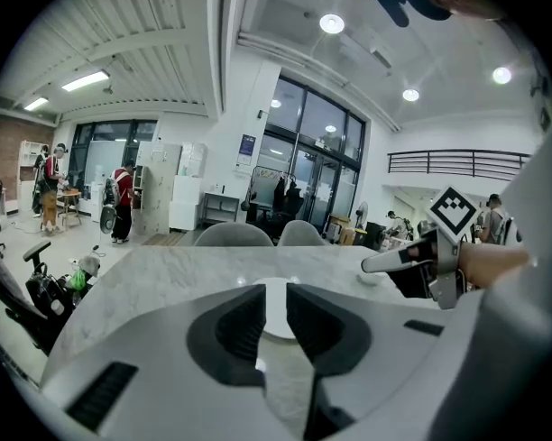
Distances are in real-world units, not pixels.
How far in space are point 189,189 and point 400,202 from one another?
8009 millimetres

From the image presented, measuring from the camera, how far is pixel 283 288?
0.29 metres

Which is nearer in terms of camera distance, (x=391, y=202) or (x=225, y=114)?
(x=225, y=114)

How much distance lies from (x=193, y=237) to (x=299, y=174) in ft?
9.85

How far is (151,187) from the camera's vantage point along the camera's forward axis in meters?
1.95

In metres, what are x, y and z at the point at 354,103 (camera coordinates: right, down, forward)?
(2.616, -3.918, 3.323)

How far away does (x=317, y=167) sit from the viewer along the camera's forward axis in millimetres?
3733

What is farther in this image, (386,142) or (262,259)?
(386,142)

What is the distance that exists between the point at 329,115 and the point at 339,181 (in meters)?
2.19

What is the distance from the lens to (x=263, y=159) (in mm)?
3199

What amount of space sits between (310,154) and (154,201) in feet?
12.88

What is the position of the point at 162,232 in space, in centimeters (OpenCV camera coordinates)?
(-220.5, 23.6, 220.6)

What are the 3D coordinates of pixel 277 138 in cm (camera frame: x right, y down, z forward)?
(3.7, -212.5, 320.3)

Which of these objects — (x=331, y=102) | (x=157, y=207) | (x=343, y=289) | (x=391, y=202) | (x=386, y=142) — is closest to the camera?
(x=343, y=289)

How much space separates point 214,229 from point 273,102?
13.271 ft

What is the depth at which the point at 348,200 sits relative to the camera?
14.338 feet

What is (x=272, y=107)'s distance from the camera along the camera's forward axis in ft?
9.78

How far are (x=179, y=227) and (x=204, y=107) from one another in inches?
99.78

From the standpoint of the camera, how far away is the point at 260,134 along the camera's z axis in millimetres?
2787

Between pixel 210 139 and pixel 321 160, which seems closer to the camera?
pixel 210 139

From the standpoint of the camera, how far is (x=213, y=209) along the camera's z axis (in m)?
2.71

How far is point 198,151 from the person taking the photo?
2.22m

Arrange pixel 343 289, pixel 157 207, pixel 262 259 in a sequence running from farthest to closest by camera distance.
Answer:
pixel 157 207
pixel 262 259
pixel 343 289
